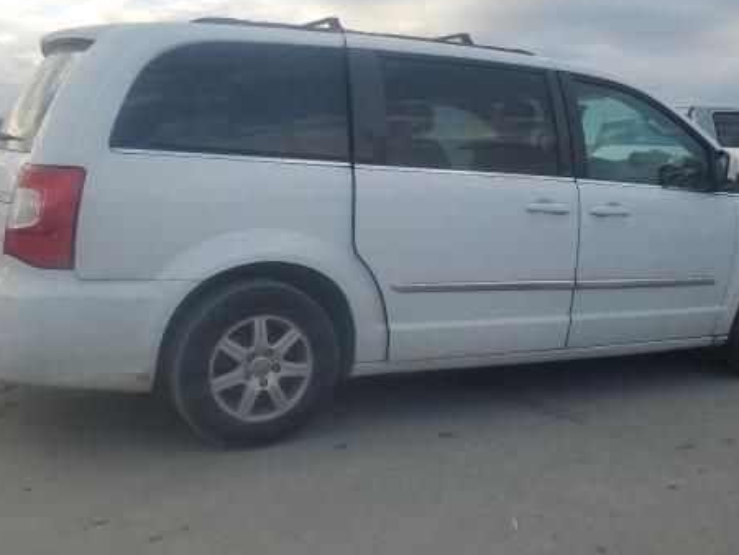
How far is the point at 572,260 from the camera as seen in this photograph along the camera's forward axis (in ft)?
15.2

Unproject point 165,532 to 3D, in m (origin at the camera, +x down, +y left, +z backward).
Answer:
(0.90, 0.72, -3.27)

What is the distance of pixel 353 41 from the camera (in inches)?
167

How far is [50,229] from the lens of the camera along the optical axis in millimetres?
3572

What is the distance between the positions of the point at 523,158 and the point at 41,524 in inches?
107

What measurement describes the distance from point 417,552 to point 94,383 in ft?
4.92

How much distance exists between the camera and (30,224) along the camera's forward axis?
11.8ft

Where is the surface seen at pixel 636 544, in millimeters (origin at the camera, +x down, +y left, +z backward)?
(939, -940, -3238)

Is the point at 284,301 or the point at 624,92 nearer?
the point at 284,301

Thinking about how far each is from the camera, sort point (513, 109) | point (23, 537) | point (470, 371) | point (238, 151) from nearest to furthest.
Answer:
point (23, 537)
point (238, 151)
point (513, 109)
point (470, 371)

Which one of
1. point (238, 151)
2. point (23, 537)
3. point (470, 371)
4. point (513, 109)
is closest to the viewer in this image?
point (23, 537)

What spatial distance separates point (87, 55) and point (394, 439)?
2.17 m

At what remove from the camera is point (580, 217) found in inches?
182

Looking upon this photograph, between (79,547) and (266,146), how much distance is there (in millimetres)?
1756

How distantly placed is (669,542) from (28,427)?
2865 millimetres

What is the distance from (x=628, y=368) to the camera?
227 inches

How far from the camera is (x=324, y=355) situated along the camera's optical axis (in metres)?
4.08

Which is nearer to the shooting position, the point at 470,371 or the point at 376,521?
the point at 376,521

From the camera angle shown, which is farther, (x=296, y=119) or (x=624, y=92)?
(x=624, y=92)

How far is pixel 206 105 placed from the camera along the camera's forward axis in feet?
12.6

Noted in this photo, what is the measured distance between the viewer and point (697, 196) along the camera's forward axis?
506 centimetres

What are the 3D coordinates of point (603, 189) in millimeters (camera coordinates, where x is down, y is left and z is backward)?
(-452, -1204, -4717)

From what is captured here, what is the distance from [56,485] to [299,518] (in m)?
1.02
